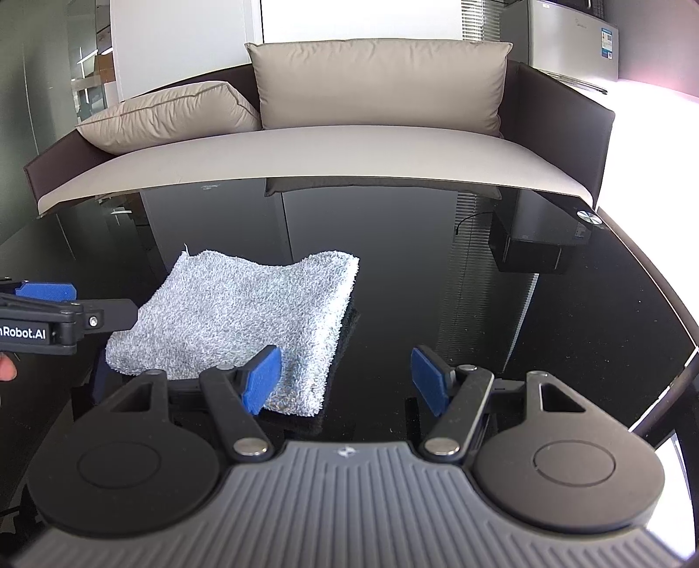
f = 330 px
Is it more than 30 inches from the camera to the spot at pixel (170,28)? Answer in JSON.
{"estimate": true}
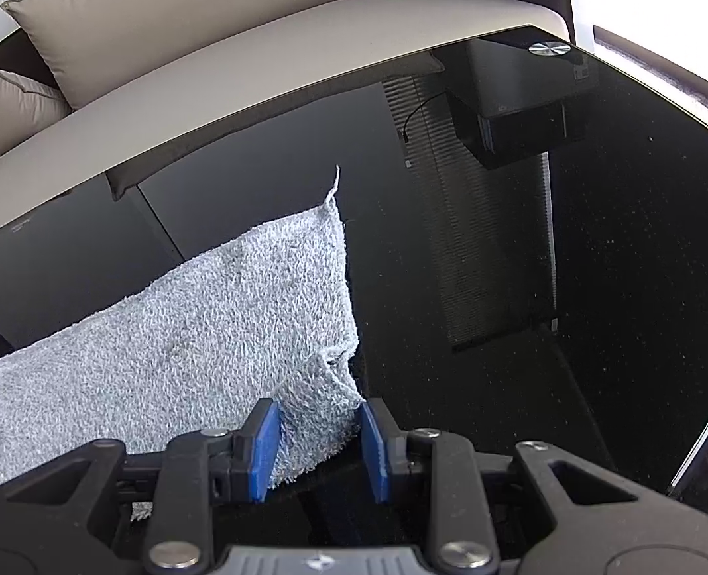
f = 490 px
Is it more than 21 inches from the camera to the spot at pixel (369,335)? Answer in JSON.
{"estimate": false}
